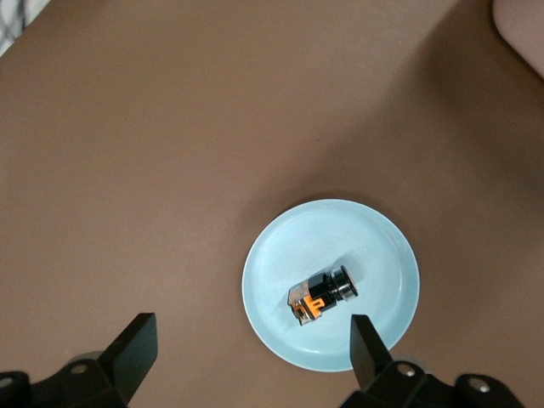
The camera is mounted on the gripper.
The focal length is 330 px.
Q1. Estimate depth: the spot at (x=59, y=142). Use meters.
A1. 0.349 m

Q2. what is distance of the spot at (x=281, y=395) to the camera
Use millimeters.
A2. 372 mm

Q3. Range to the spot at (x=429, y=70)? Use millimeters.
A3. 340 mm

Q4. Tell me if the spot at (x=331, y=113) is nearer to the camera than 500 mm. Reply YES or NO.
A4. YES

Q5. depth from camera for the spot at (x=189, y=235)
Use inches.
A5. 14.0 in

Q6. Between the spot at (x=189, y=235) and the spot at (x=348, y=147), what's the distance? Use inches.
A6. 7.6 in

